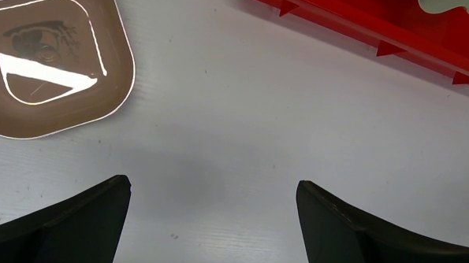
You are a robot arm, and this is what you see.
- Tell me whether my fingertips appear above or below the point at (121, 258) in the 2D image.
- above
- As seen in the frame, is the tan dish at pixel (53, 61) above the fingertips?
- yes
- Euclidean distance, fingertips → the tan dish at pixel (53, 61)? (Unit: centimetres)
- 22.5 centimetres
